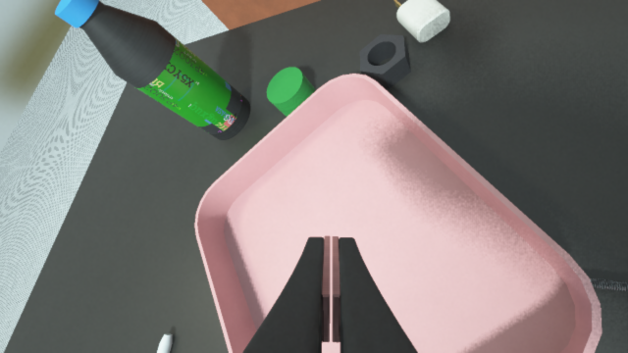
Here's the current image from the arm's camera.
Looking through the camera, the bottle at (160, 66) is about 10.1 inches away.
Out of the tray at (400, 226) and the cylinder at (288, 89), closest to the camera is the tray.
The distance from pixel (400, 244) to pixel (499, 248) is 2.3 inches.
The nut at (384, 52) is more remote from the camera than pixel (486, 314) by 3.9 inches.
